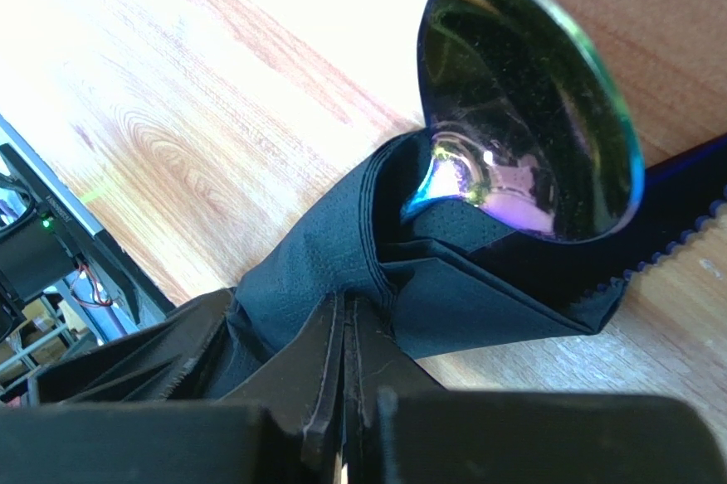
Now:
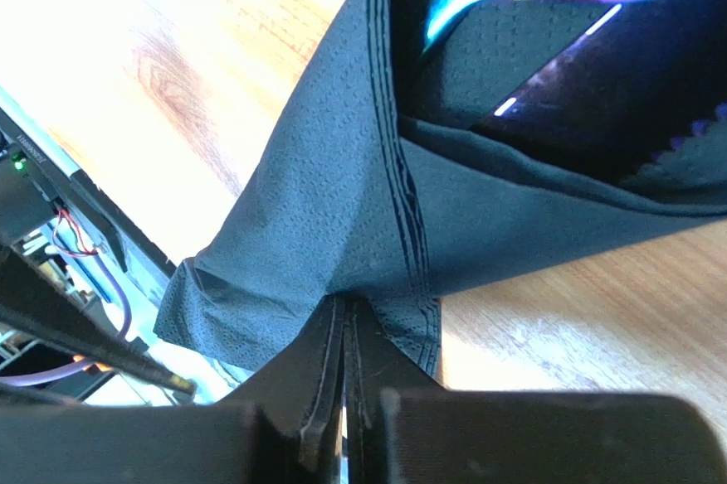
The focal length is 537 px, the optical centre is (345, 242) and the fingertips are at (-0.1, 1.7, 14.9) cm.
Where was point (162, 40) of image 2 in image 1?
[183, 135]
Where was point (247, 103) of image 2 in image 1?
[258, 201]
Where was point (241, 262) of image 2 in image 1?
[261, 315]
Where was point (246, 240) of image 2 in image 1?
[266, 299]
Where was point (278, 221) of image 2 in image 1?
[293, 287]
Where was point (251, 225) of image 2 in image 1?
[271, 287]
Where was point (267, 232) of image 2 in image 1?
[283, 294]
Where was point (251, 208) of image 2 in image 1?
[273, 275]
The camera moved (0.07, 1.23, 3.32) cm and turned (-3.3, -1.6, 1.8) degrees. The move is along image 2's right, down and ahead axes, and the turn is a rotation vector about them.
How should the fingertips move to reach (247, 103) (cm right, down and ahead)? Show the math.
Match in image 1: (258, 201)
Lens distortion: small
Without the rotation = (258, 201) rotated by (3.3, 1.6, -1.8) degrees = (271, 172)
Parallax in y = 172 − 103 = 69 px
Pixels from centre = 172 − 242 = -70 px
Depth = (focal length × move down − pixels from centre × move ahead) / parallax = (537 × 1.23 − (-70) × 3.32) / 69 = (660.51 − (-232.4)) / 69 = 892.91 / 69 = 12.9 cm
Right of the camera = (x − centre x) × depth / focal length = (247 − 345) × 12.9 / 537 = -2.4 cm
Down from the camera = (y − centre y) × depth / focal length = (103 − 242) × 12.9 / 537 = -3.3 cm
Offset = (right, down, depth) − fingertips = (-2.4, -3.3, 12.9) − (-0.1, 1.7, 14.9) = (-2.3, -5.0, -2.0) cm
Would the fingertips close on that exact spot? no
